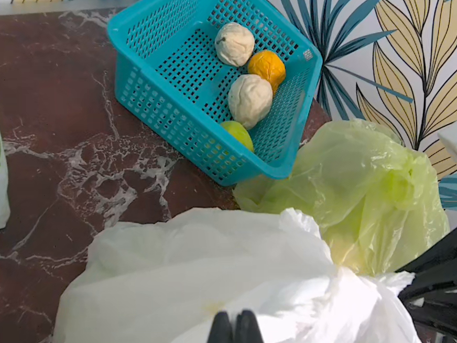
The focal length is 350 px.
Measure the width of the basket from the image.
264 mm
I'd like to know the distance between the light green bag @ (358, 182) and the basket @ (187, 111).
217 mm
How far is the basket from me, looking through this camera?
381 mm
